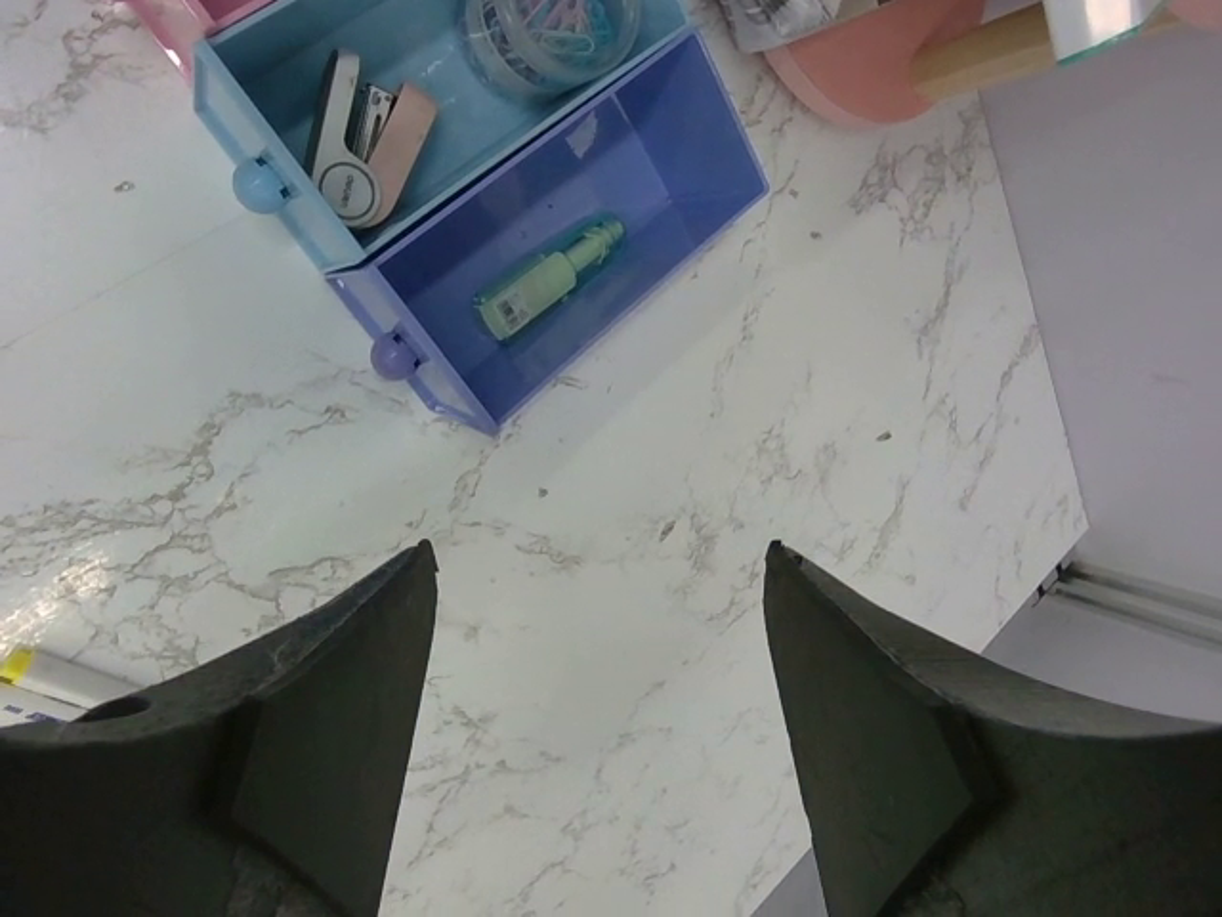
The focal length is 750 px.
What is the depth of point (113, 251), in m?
0.273
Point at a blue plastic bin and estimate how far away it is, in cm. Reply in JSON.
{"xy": [260, 67], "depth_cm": 26.9}
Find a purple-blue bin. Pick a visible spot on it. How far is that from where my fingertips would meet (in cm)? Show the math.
Where the fingertips would meet: at (598, 564), depth: about 14.9 cm
Purple-blue bin: at (655, 153), depth: about 36.3 cm
Ahead = object depth - fingertip depth = 36.3 - 14.9 = 21.4 cm
Right of the fingertips: about 2.5 cm
Down from the fingertips: about -17.0 cm
Total distance = sqrt(ahead^2 + right^2 + down^2) = sqrt(21.4^2 + 2.5^2 + (-17.0)^2) = 27.4 cm
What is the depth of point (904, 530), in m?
0.517
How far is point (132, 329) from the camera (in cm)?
27.9
